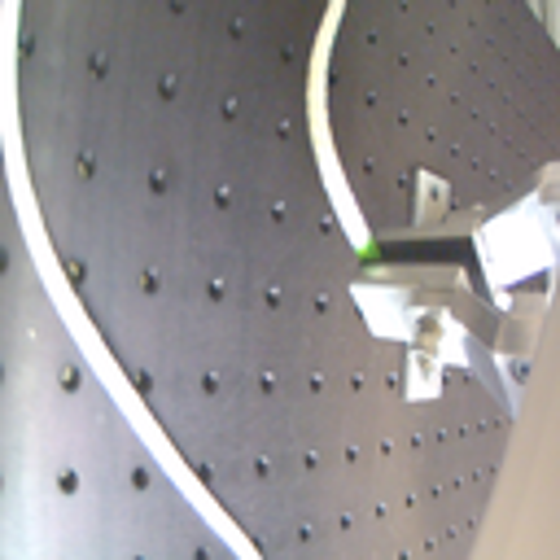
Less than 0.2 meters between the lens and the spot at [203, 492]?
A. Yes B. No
A.
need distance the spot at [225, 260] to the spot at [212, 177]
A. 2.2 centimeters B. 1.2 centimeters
A.
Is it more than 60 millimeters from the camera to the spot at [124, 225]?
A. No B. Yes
B.
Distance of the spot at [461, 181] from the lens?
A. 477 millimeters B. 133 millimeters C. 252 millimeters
C.
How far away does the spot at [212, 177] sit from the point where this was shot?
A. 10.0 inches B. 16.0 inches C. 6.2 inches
C.
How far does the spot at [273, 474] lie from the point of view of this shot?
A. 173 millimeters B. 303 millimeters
A.
